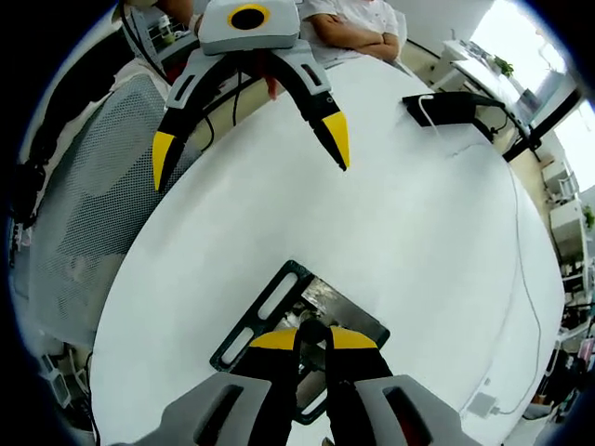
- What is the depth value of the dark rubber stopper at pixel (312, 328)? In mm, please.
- The distance from the camera to the dark rubber stopper at pixel (312, 328) is 119 millimetres.
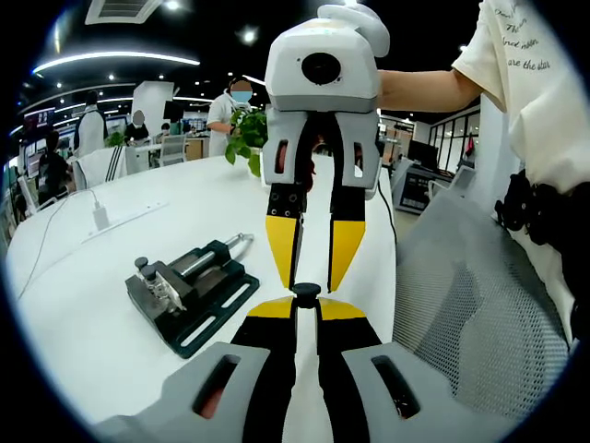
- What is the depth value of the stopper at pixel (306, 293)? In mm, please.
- The distance from the camera to the stopper at pixel (306, 293) is 116 millimetres.
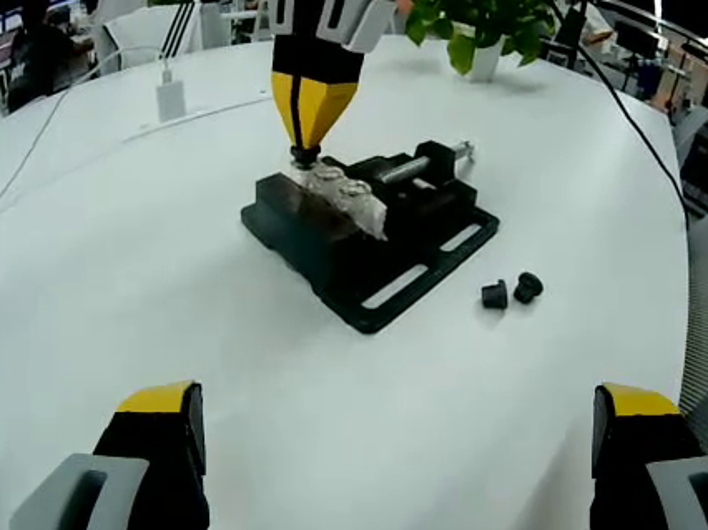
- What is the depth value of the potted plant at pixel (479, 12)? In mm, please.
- The distance from the camera to the potted plant at pixel (479, 12) is 553 millimetres.
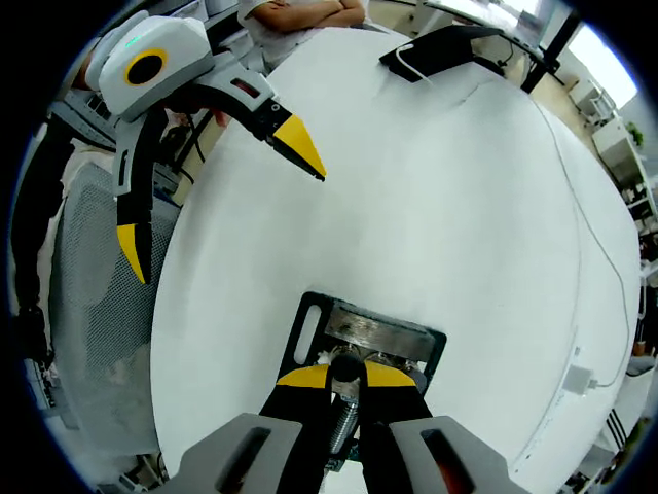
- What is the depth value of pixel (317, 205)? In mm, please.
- The distance from the camera to pixel (317, 205) is 200 millimetres.
